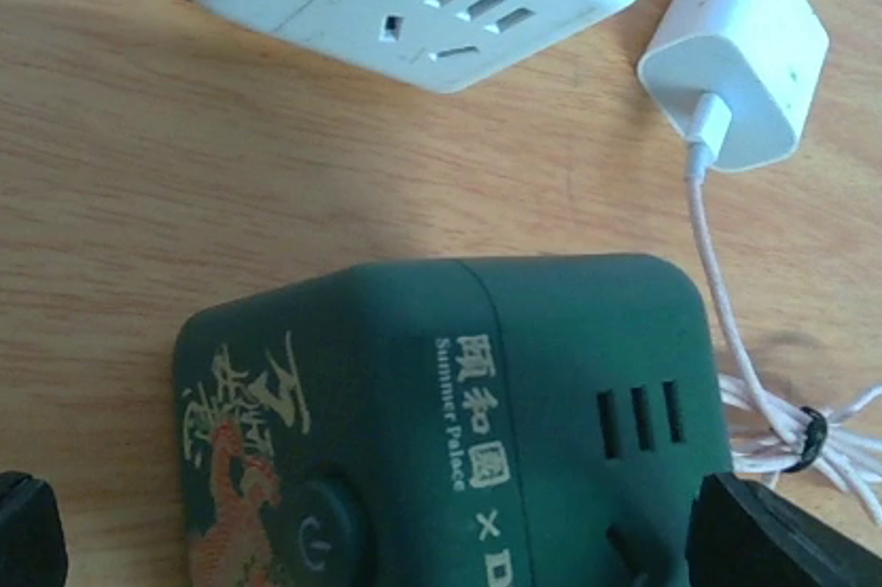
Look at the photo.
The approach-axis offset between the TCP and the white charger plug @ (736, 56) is 12 cm.
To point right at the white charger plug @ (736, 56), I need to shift 8 cm right and 2 cm up.
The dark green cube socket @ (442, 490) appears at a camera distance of 8 cm.
